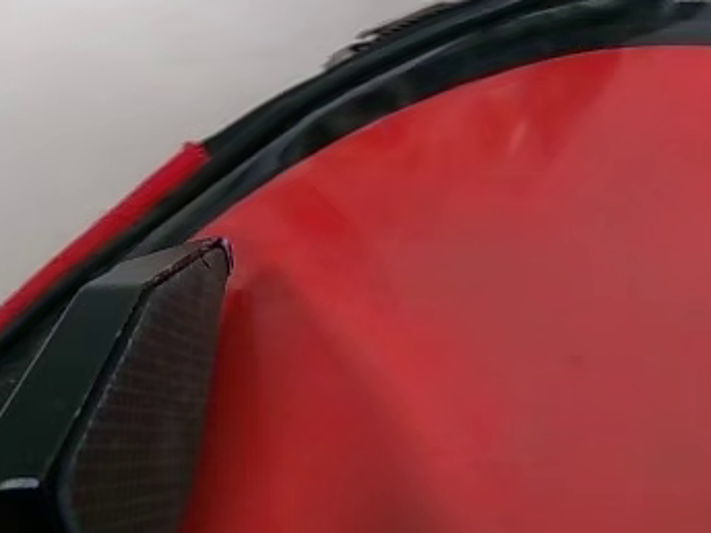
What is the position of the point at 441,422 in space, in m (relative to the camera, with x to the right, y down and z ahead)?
(0.010, 0.018, 0.097)

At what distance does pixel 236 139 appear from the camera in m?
0.116

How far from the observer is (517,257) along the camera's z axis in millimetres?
107

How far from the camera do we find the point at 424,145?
11.5 centimetres

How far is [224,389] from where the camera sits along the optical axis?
0.330 feet

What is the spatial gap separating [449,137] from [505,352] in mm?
33

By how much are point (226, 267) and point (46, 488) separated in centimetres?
4.8

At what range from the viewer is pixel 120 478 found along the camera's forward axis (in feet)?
0.233

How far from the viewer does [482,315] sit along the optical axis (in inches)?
4.07

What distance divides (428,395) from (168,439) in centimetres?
3.1

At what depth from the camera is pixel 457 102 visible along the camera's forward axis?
0.118m

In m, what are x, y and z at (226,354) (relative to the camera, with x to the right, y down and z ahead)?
(-0.016, 0.011, 0.103)

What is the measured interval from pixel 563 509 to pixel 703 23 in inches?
3.05

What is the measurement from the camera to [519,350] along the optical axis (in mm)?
101

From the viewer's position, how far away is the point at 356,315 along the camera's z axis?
10.4 centimetres

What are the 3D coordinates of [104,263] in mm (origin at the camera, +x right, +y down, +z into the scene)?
(-33, -1, 110)

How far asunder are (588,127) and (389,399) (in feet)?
0.161
